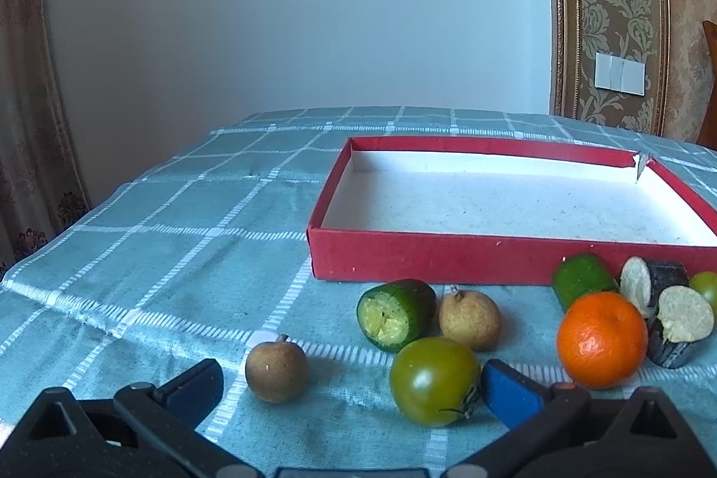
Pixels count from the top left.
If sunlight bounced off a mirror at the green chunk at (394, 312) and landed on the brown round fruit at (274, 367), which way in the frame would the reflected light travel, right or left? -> Left.
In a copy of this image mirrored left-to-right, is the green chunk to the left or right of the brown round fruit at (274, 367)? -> Left.
